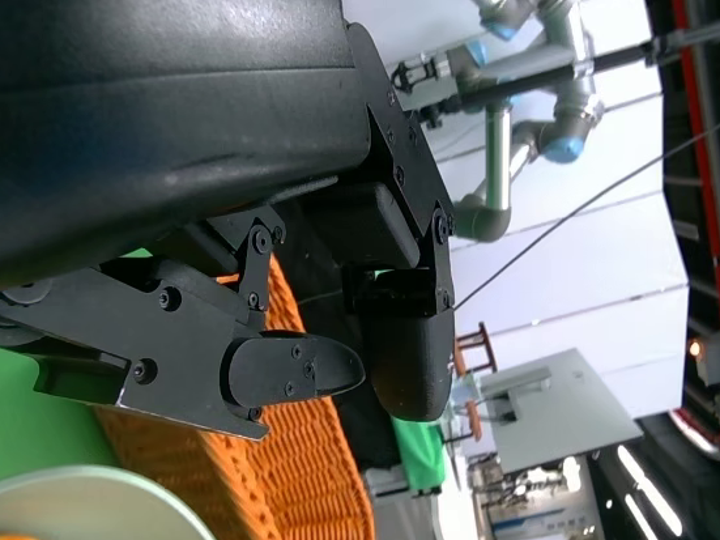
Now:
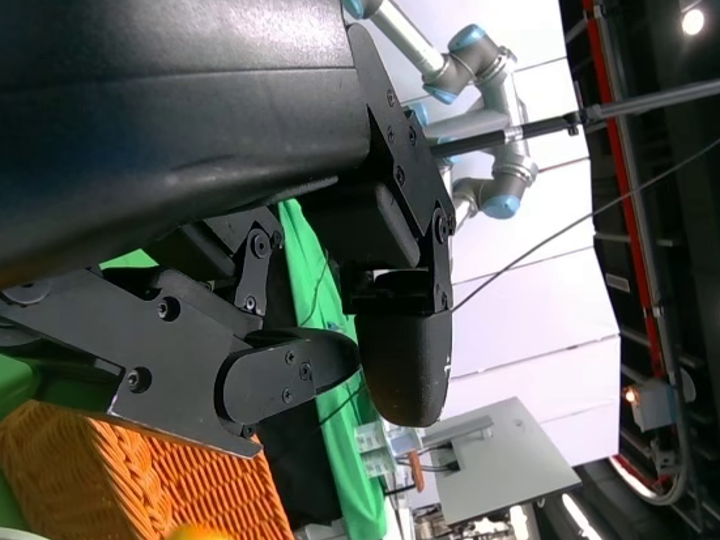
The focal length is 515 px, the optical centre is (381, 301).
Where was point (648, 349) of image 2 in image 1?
[717, 300]
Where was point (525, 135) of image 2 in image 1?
[597, 68]
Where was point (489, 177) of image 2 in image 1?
[550, 118]
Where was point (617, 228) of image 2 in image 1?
[688, 171]
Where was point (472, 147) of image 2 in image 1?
[533, 86]
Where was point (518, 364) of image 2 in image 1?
[577, 315]
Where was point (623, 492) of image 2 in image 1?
[683, 446]
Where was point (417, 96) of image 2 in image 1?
[474, 33]
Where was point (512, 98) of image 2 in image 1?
[578, 30]
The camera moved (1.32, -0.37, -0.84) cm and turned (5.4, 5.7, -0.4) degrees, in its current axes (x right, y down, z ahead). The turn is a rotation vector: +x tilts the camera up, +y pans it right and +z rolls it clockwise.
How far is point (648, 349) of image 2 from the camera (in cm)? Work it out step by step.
Match in image 1: (717, 300)
Lens distortion: small
Without the rotation = (717, 300) rotated by (-5.4, -5.7, 0.4) degrees = (649, 349)
Shift in x = 649 - 648 = 1 px, too small to triangulate
Depth ≈ 419.4 cm
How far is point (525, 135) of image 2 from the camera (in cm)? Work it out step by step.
Match in image 1: (597, 68)
Lens distortion: small
Without the rotation = (597, 68) rotated by (-5.4, -5.7, 0.4) degrees = (534, 132)
Shift in x = 534 - 525 = 9 px, too small to triangulate
Depth ≈ 93.2 cm
